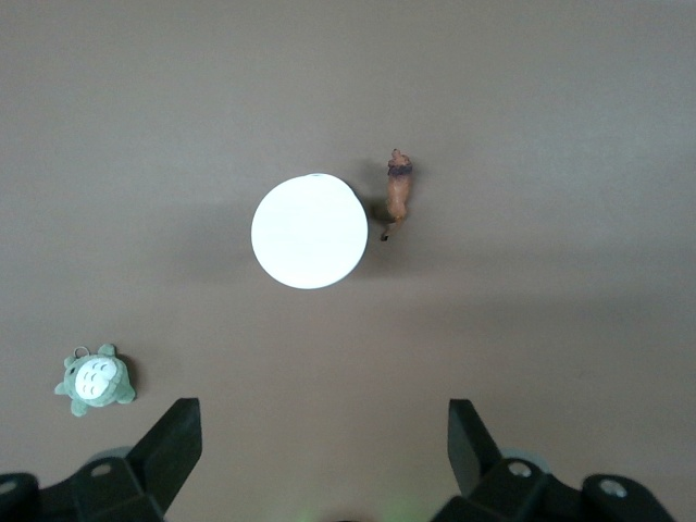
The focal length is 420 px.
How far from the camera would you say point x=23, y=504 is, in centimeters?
Estimated at 9.4 cm.

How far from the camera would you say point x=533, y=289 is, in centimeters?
Estimated at 65.4 cm.

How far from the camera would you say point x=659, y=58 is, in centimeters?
Estimated at 60.2 cm.

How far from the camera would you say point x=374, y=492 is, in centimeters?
Estimated at 70.5 cm.

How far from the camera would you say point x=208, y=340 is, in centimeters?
Estimated at 67.0 cm.

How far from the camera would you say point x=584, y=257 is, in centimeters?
Estimated at 64.6 cm.

